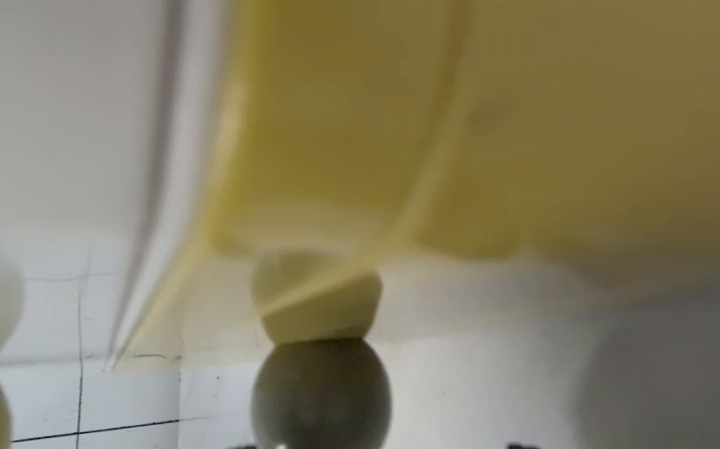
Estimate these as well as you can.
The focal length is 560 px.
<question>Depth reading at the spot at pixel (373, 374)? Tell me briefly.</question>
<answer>Measured from the camera, the spot at pixel (373, 374) is 0.116 metres away.</answer>
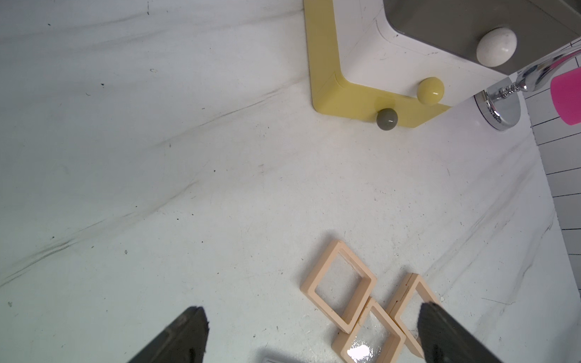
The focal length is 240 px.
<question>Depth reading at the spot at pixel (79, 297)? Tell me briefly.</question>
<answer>Measured from the camera, the spot at pixel (79, 297) is 0.198 metres away.</answer>
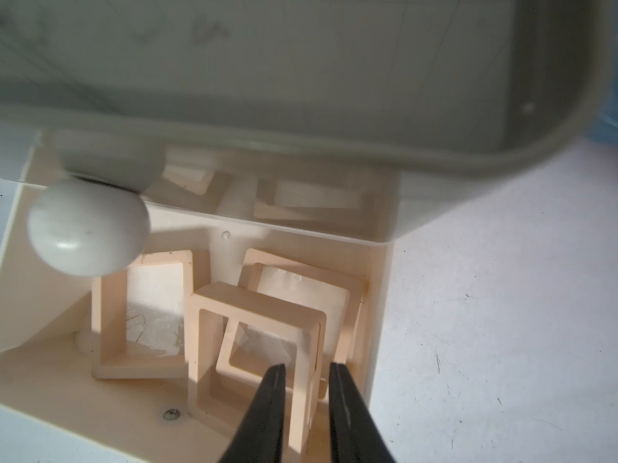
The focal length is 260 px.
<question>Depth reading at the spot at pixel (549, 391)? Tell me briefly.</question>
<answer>Measured from the camera, the spot at pixel (549, 391) is 0.208 metres away.</answer>
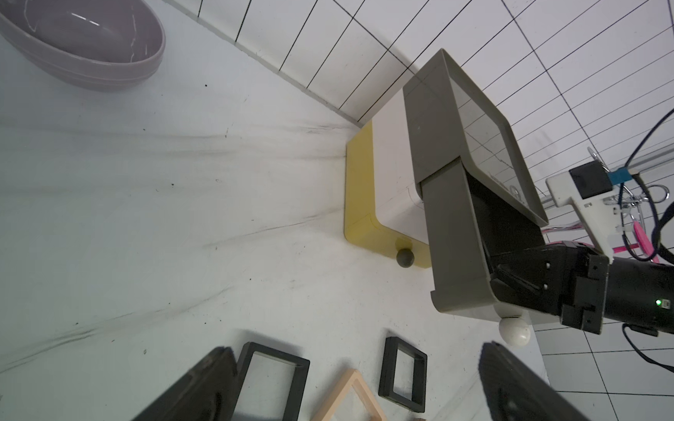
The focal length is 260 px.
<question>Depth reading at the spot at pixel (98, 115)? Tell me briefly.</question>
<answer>Measured from the camera, the spot at pixel (98, 115) is 0.264 metres away.</answer>
